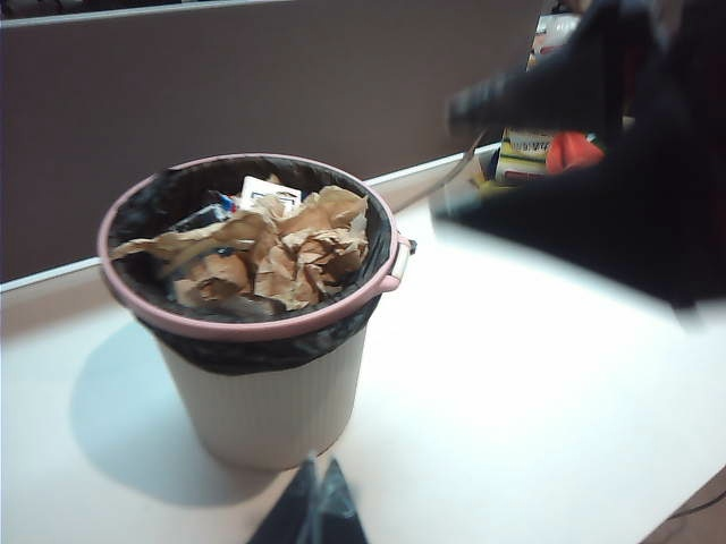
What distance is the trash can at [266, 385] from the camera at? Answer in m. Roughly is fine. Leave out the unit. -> 0.43
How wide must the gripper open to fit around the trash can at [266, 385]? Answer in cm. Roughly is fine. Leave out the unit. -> 24
